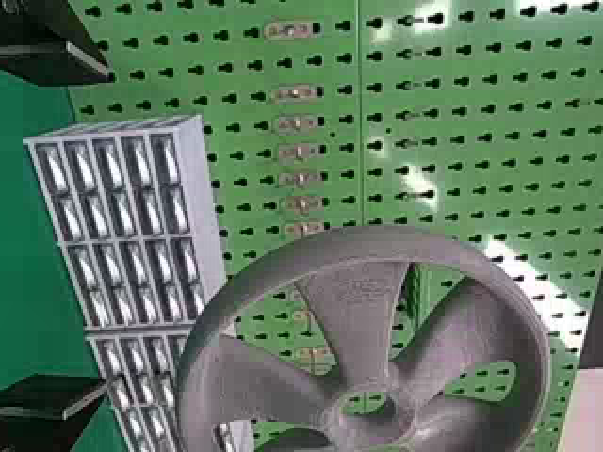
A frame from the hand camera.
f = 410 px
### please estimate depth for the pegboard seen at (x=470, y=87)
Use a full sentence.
The scene depth at the pegboard seen at (x=470, y=87) is 693 mm.

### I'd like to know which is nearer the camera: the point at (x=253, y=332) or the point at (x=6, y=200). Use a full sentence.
Checking the point at (x=253, y=332) against the point at (x=6, y=200), the one with less depth is the point at (x=6, y=200).

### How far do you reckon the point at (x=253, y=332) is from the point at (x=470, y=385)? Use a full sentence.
The distance of the point at (x=253, y=332) from the point at (x=470, y=385) is about 521 mm.

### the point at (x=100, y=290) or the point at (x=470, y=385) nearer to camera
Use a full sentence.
Weighing the point at (x=100, y=290) against the point at (x=470, y=385) for camera distance, the nearer is the point at (x=100, y=290).

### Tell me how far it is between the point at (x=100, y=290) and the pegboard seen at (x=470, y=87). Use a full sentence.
Going straight from the point at (x=100, y=290) to the pegboard seen at (x=470, y=87) covers 704 mm.

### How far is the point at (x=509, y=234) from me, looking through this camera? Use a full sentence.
In this image, the depth of the point at (x=509, y=234) is roughly 798 mm.

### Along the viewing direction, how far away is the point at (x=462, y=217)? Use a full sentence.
The point at (x=462, y=217) sits 783 mm from the camera.

